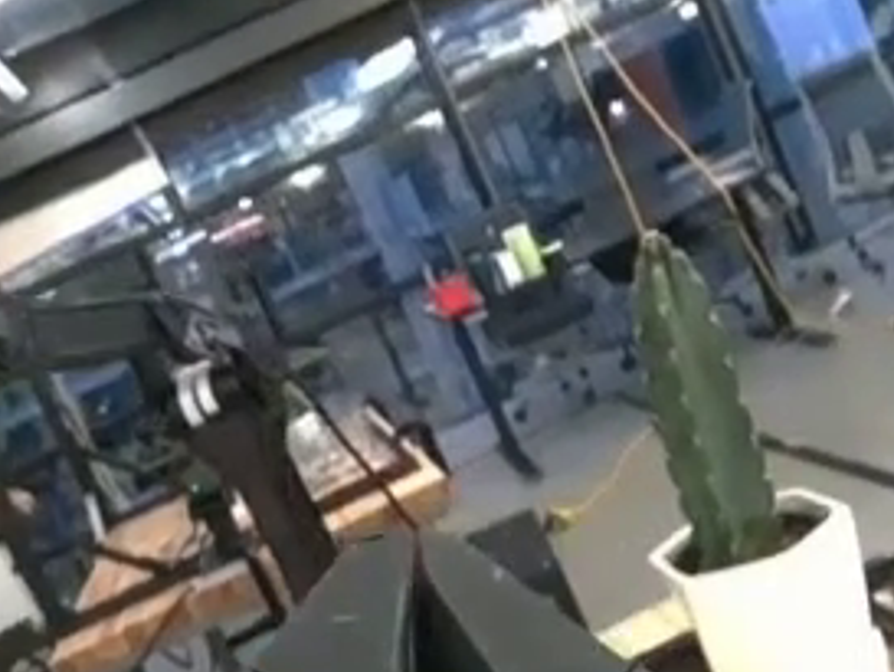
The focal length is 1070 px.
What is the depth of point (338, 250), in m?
4.957
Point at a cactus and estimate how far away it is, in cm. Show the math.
Position in the image: (692, 375)
Opposite edges: (654, 235), (742, 561)
Size in pixels = √((742 − 654)² + (561 − 235)²) = 338 px
Real size ≈ 24.0 cm
Depth = focal length × real size / size in pixels = 1070 × 24.0 / 338 = 76.0 cm
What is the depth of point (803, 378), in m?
4.076
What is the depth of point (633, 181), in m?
4.862
